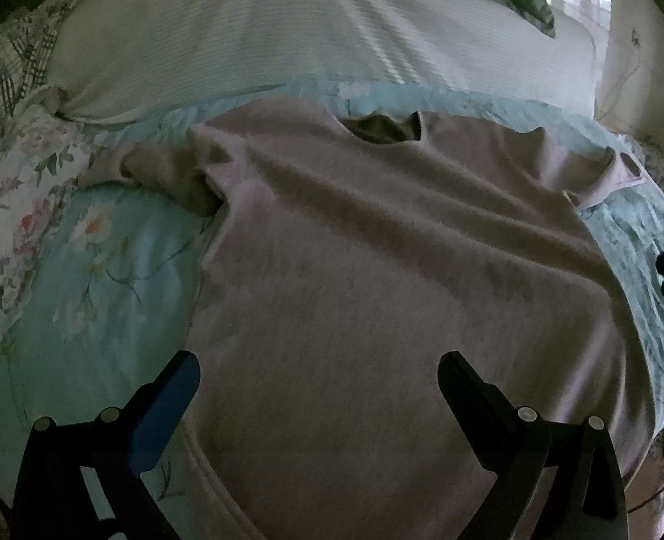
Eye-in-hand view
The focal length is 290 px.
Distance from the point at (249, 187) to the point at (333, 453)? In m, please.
about 0.269m
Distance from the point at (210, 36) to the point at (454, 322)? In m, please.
about 0.572m
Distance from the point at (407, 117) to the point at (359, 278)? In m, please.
about 0.328m
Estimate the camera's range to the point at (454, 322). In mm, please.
about 212mm
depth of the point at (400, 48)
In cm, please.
about 42.8cm
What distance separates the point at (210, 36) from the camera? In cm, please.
about 35.5cm
